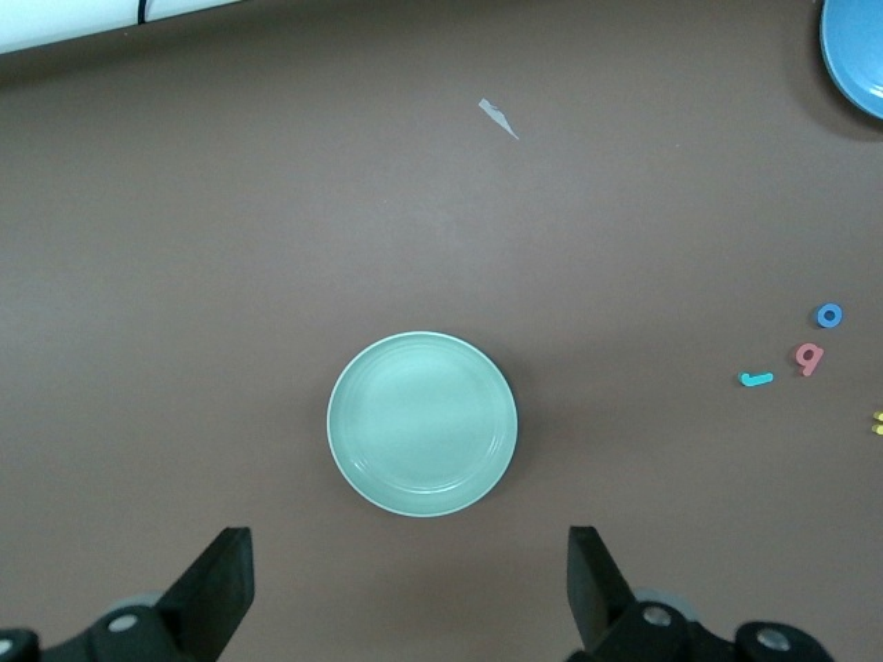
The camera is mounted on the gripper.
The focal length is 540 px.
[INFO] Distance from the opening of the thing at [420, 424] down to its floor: 1.9 centimeters
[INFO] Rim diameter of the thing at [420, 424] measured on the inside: 18.6 centimeters
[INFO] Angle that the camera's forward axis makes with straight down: 6°
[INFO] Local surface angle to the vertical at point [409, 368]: 88°
